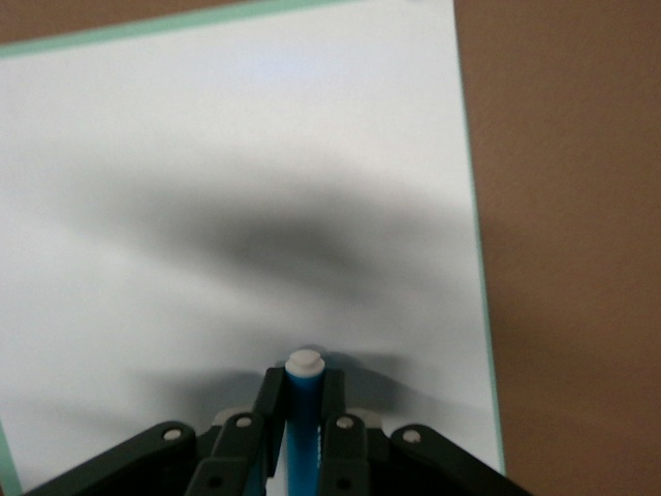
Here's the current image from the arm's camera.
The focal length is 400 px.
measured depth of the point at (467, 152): 158 millimeters
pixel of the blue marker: (305, 414)
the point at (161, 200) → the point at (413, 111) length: 105 millimeters
